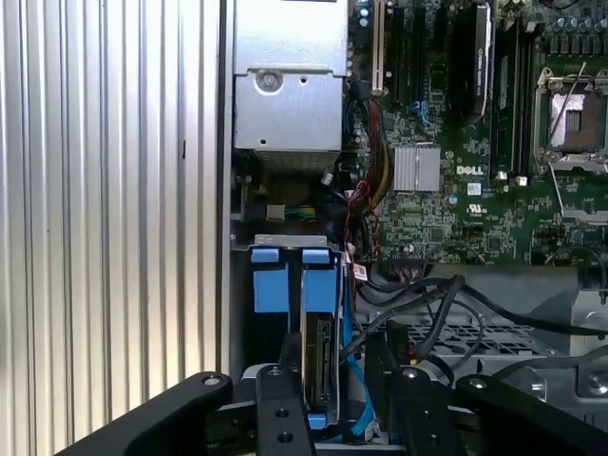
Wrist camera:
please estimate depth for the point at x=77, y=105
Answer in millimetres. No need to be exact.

373

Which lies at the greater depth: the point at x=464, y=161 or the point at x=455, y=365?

point at x=464, y=161

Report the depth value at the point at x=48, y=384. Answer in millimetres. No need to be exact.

385

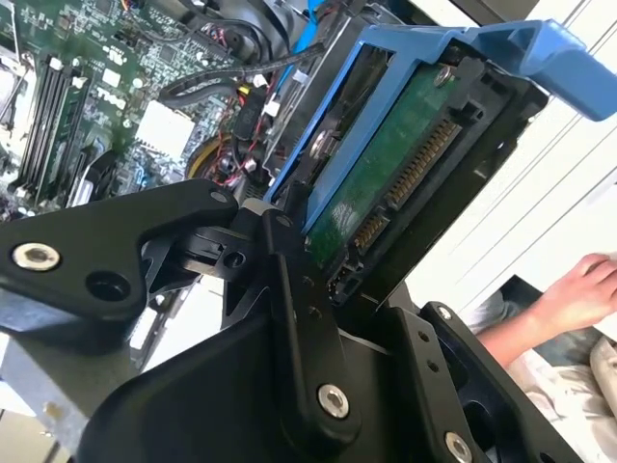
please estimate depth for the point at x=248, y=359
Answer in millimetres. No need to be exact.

73

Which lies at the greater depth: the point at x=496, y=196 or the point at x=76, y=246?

point at x=496, y=196

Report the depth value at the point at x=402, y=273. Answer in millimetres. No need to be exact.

108

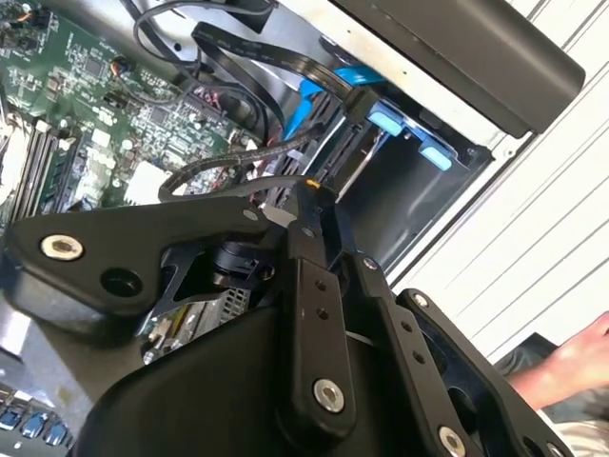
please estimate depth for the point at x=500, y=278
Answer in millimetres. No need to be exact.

403

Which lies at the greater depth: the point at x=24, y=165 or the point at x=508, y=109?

point at x=24, y=165

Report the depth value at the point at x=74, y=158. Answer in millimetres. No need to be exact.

333

